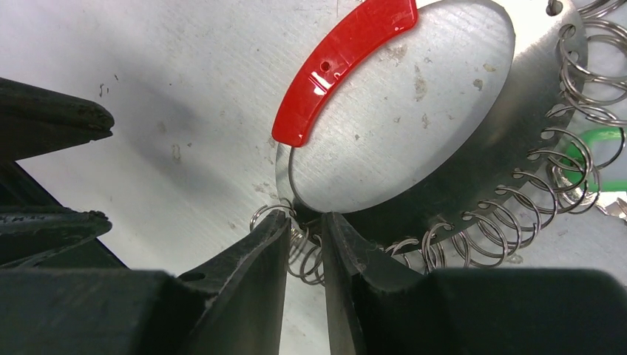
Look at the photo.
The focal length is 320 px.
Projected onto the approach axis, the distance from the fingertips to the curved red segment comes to 4 cm.
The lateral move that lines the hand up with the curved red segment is 3 cm to the right.
